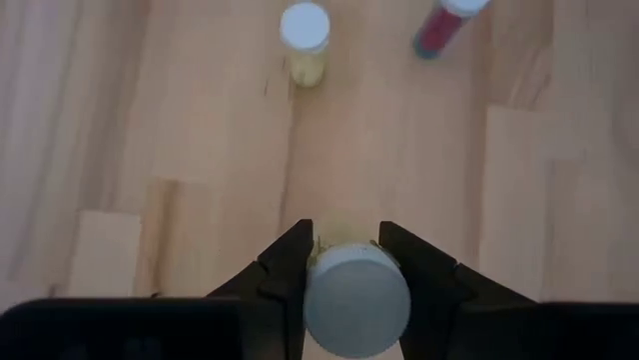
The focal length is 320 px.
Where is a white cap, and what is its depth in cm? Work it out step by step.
Pixel: (356, 300)
Endpoints: (304, 300), (410, 300)
Apparent size = 410 - 304 = 106 px
Physical size: about 2.4 cm
Depth = focal length * physical size / apparent size = 320 * 2.4 / 106 = 7.2 cm
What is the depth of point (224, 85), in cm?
22.7
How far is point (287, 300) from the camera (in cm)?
6.3
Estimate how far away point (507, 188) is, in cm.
22.7
